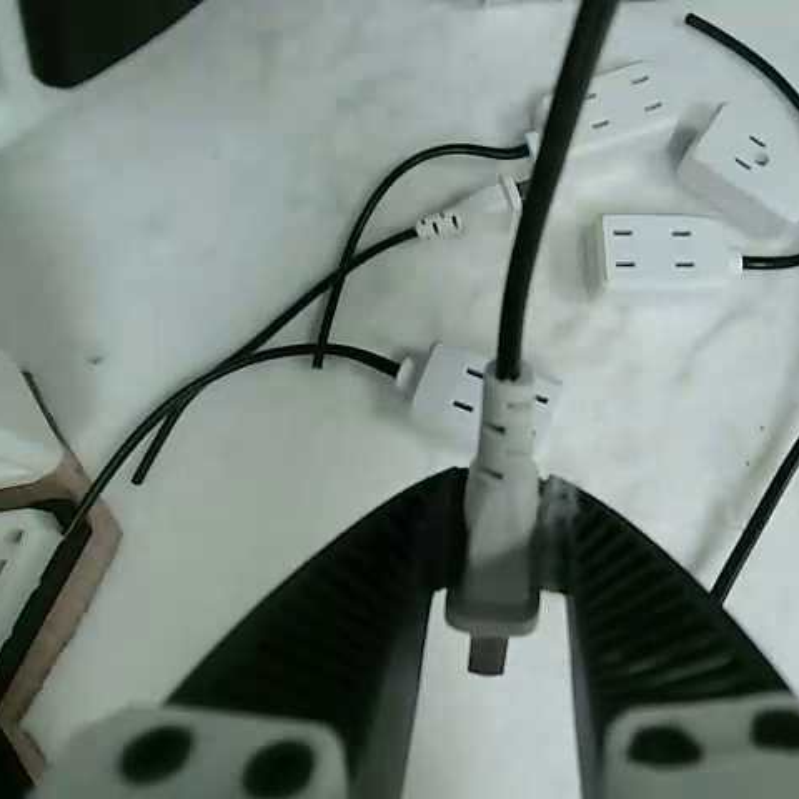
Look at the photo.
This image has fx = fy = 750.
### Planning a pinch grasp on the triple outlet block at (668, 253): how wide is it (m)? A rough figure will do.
0.03 m.

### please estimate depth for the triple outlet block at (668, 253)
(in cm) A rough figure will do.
28 cm.

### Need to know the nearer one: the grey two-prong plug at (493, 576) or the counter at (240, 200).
The grey two-prong plug.

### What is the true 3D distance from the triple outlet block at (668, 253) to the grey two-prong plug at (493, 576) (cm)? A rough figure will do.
19 cm.

